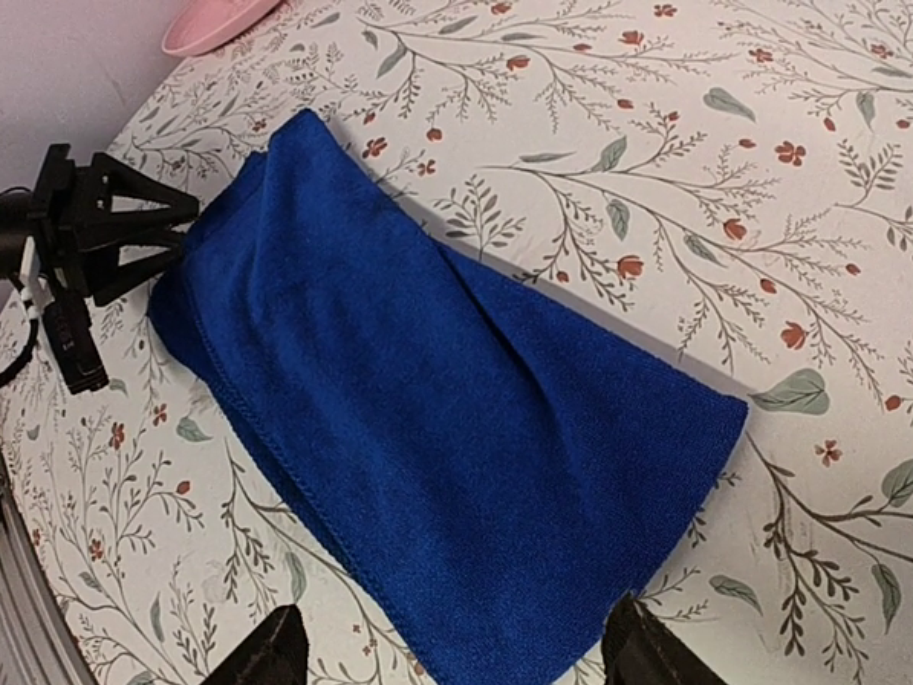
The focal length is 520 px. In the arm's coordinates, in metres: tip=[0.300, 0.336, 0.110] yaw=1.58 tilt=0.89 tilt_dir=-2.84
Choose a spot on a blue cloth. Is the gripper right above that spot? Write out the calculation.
Blue cloth: at (499, 465)
Spot straight below the gripper: (540, 601)
Offset right in the image ≈ -0.013 m
Offset up in the image ≈ 0.052 m
Image right, in the arm's axes = (cos(yaw), sin(yaw)) = (cos(1.58), sin(1.58)) = (-0.009, 1.000)
Image up, in the arm's axes = (-sin(yaw), cos(yaw)) = (-1.000, -0.009)
Move = offset right × image right + offset up × image up = -0.013 × (-0.009, 1.000) + 0.052 × (-1.000, -0.009) = (-0.052, -0.013) m
Goal = tip + move = (0.300, 0.336) + (-0.052, -0.013) = (0.248, 0.323) m
Distance to move = √((-0.052)² + (-0.013)²) = 0.054 m
Lined up (within 0.02 m)? 0.054 ≥ 0.02, so no
